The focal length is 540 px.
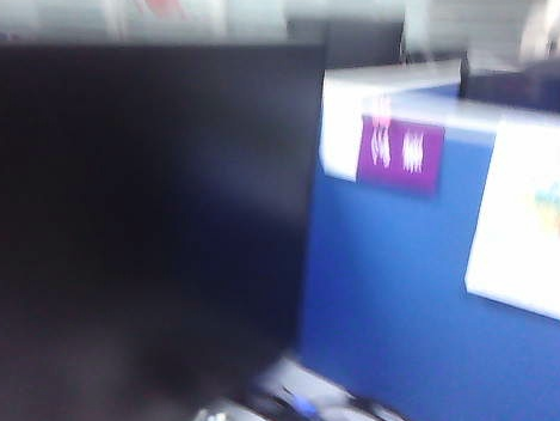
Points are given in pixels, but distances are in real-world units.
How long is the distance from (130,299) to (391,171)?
1.367ft

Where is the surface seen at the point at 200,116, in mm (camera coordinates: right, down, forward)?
(-72, -85, 487)

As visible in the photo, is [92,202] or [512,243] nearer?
[92,202]

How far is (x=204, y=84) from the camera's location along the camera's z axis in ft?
1.59

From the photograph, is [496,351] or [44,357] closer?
[44,357]

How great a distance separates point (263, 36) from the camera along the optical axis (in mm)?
534

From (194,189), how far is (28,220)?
6.40 inches

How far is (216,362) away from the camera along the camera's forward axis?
0.58m

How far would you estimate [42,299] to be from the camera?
389 mm

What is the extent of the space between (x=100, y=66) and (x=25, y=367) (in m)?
0.23

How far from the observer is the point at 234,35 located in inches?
19.75

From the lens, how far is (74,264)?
407mm

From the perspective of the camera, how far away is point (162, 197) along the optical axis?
1.545ft

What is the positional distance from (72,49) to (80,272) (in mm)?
163

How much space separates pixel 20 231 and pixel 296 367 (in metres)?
0.60

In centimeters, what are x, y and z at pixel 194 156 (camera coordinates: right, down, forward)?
(-7.9, -5.0, 49.2)

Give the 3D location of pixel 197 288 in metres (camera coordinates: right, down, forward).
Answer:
(-0.081, 0.077, 0.531)

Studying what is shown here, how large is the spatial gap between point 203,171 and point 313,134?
0.613 feet

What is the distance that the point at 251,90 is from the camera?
535 mm

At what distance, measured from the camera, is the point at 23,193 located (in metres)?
0.36
